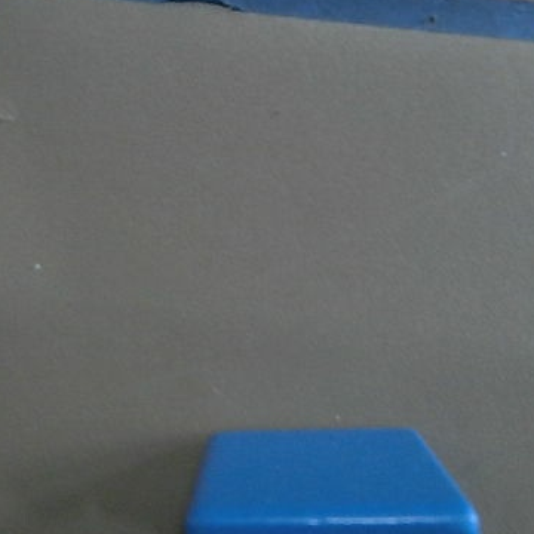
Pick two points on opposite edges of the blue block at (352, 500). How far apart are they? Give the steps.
Actual size ≈ 5.1 cm
Endpoints: (193, 500), (466, 500)
Size in the image = 466 - 193 = 273 px
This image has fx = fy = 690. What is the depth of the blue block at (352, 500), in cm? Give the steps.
Distance = focal length · actual size / size in the image = 690 · 5.1 / 273 = 12.9 cm
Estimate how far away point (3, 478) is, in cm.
17.3
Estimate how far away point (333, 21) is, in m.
0.176
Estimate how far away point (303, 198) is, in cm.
17.5
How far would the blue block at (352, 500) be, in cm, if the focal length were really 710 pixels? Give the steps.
Distance = focal length · actual size / size in the image = 710 · 5.1 / 273 = 13.3 cm
